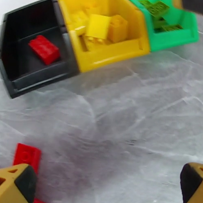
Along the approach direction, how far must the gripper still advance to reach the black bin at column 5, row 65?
0.163 m

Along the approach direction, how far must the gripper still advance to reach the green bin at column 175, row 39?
0.237 m

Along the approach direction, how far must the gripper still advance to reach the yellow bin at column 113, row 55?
0.200 m

